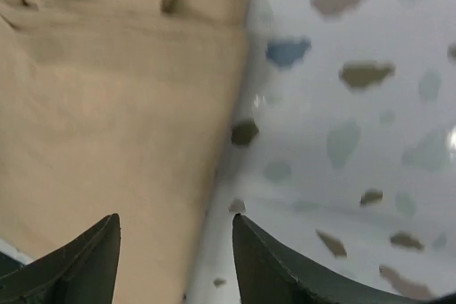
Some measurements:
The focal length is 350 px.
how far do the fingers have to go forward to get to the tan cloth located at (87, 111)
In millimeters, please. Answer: 90 mm
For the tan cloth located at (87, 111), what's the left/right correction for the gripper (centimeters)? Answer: left 5.5 cm
